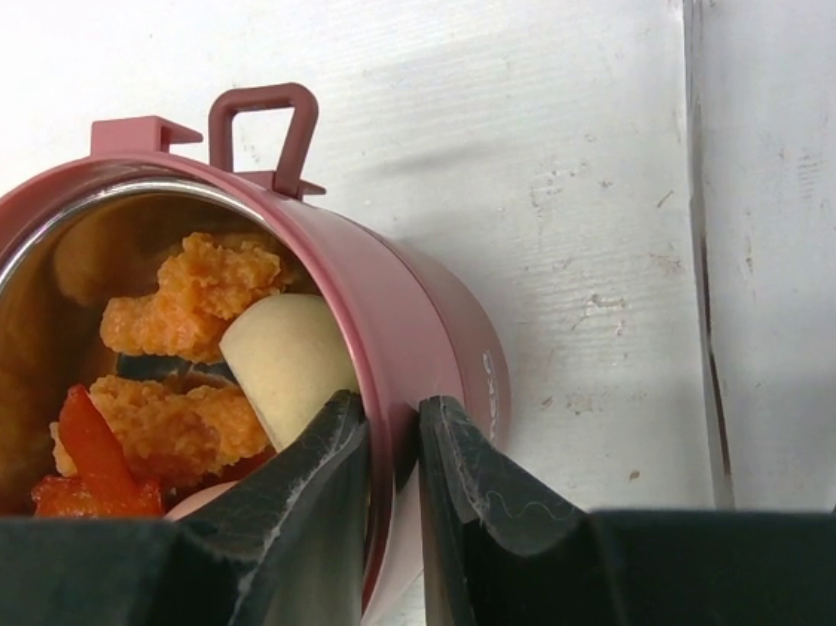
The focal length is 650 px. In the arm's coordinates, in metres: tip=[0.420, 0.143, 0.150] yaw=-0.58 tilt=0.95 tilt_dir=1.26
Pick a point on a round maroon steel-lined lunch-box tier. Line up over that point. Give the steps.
Round maroon steel-lined lunch-box tier: at (75, 231)
Spot straight below the gripper: (509, 378)
Gap right in the image ≈ -0.100 m
Gap up in the image ≈ 0.047 m
Image right, in the arm's axes = (cos(yaw), sin(yaw)) = (cos(-0.58), sin(-0.58)) = (0.836, -0.548)
Image up, in the arm's axes = (-sin(yaw), cos(yaw)) = (0.548, 0.836)
Move = gap right × image right + gap up × image up = -0.100 × (0.836, -0.548) + 0.047 × (0.548, 0.836) = (-0.058, 0.094) m
New position = tip + move = (0.420, 0.143) + (-0.058, 0.094) = (0.362, 0.237) m
Distance to move = √((-0.058)² + 0.094²) = 0.110 m
Lined up to begin with (within 0.02 m)? 0.110 ≥ 0.02, so no
